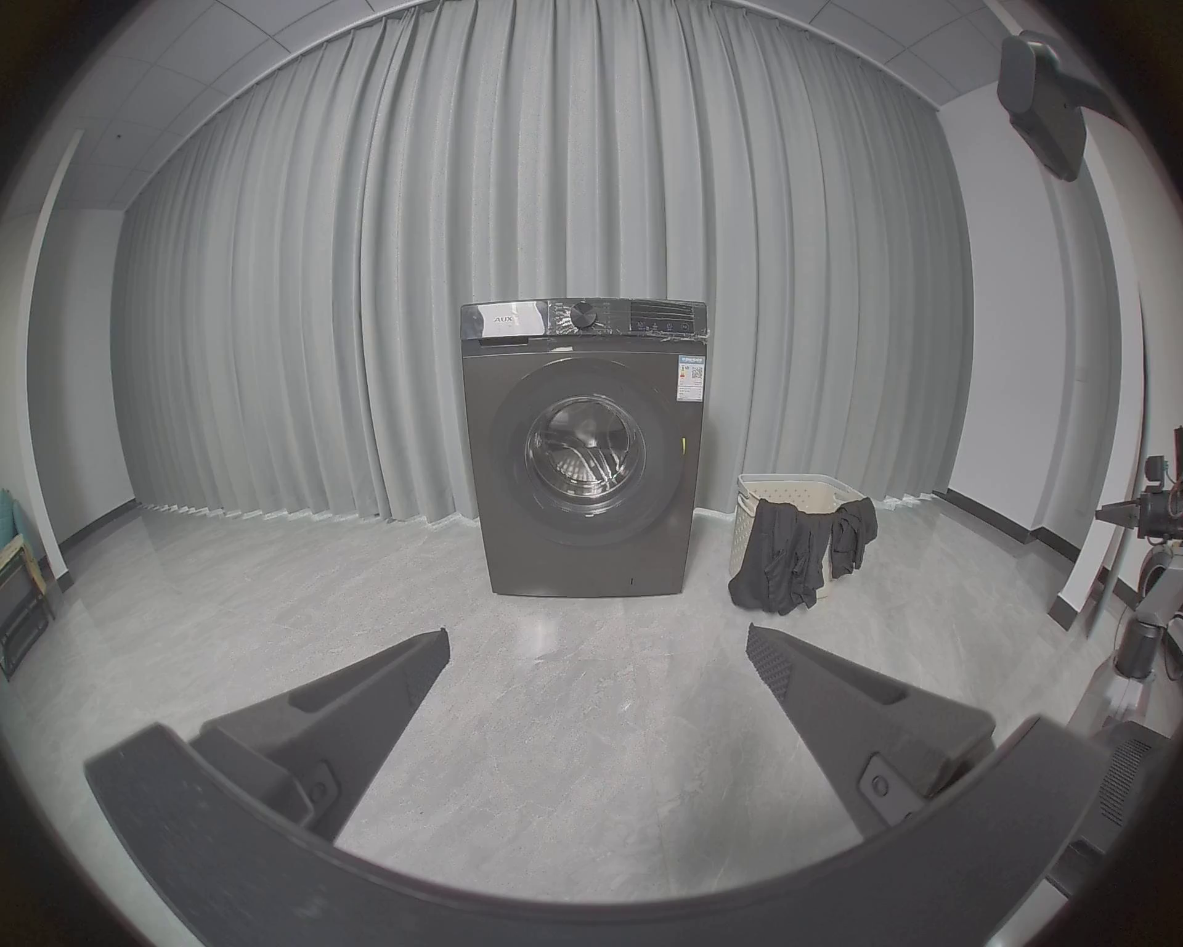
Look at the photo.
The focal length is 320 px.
**Question:** Which is nearest the camera out of the black garment seen at column 778, row 577 and the cream laundry basket?
**Answer:** black garment

**Question:** Say the depth of the dark garment seen at column 856, row 524. (in millimeters) A rough figure will do. Number only.
**Answer:** 729

**Question:** Confirm or deny: the grey front-loading washing machine is wider than 400 mm. Reply YES or NO.
**Answer:** YES.

